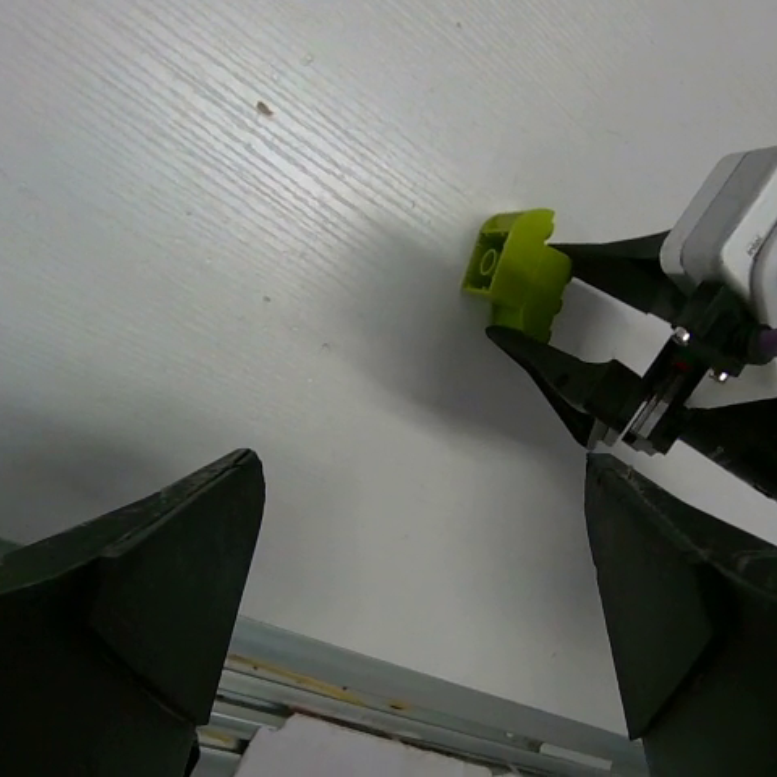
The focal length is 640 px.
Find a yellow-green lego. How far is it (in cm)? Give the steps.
Pixel: (515, 271)
Opposite edges: (501, 325), (540, 209)
Size in pixels = sqrt((540 - 501)^2 + (325 - 209)^2) = 122 px
True size: about 5.7 cm
Depth = focal length * true size / size in pixels = 640 * 5.7 / 122 = 29.9 cm
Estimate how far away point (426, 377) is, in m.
0.32
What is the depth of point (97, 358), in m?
0.26
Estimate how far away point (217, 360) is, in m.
0.28
